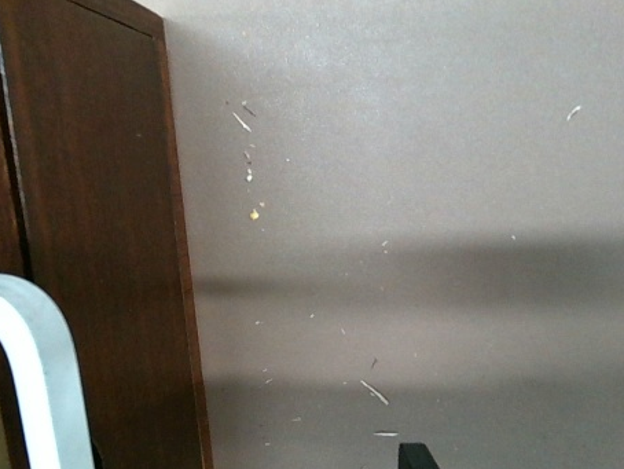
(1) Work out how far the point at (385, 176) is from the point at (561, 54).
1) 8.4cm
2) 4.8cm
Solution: 1
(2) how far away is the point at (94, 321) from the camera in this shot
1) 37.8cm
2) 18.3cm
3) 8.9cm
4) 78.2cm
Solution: 2
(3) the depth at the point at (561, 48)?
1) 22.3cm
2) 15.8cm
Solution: 1
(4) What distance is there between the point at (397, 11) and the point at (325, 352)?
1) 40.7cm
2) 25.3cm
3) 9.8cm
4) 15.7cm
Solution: 4
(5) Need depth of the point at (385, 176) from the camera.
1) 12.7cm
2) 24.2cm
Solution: 2
